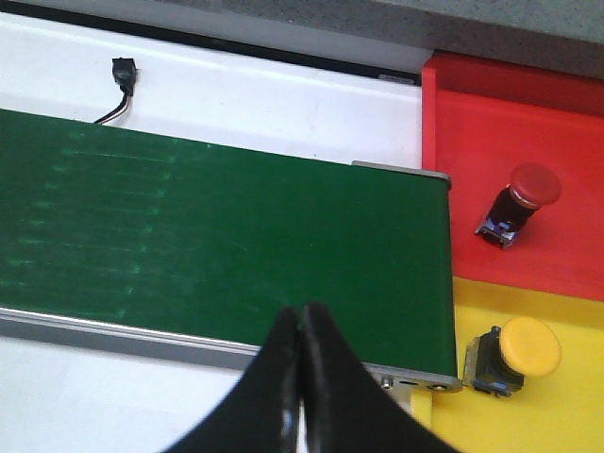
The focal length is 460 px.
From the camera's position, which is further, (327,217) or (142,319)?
(327,217)

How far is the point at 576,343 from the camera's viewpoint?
0.37 metres

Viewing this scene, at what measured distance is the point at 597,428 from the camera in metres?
0.34

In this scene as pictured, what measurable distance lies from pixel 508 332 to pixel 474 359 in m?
0.06

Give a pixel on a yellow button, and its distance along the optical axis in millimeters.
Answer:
[520, 351], 289 millimeters

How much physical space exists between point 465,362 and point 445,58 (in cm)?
29.4

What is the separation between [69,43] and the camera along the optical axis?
489mm

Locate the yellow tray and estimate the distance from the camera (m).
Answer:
(566, 415), 0.344 m

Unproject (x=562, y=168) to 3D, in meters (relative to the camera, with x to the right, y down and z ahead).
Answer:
(0.263, -0.047, 0.468)

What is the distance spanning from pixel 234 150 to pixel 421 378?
0.673 feet

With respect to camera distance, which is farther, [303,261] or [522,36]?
[522,36]

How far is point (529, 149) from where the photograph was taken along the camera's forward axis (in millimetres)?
477

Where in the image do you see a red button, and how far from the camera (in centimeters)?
(526, 195), 35.5 centimeters

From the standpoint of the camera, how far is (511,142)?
0.48 meters

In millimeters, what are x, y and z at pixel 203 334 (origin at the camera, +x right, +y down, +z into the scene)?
(-58, 72, 284)

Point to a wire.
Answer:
(122, 74)

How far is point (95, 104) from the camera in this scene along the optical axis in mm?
452

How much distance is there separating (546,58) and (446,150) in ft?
0.40

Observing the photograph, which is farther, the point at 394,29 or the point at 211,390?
the point at 394,29

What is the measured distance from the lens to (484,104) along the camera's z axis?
501 millimetres

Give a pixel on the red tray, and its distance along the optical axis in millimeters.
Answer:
(491, 124), 489 millimeters

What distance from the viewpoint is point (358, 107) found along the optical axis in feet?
1.59
